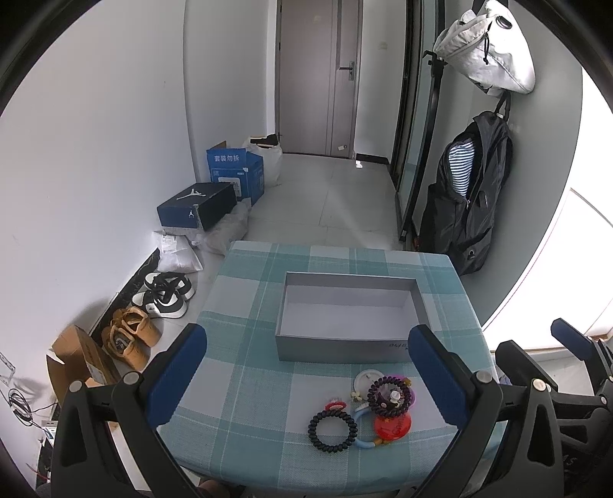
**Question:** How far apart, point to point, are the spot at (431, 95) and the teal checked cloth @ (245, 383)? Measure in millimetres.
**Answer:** 1102 mm

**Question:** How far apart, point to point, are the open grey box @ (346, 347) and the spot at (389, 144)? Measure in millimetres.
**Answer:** 2477 mm

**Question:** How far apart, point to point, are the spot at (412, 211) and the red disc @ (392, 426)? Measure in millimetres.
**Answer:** 1064 mm

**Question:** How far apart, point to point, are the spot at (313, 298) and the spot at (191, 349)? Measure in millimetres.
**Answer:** 257 mm

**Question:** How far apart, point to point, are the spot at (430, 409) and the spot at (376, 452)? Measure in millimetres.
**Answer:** 88 mm

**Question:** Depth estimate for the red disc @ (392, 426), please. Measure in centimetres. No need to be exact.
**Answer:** 20 cm

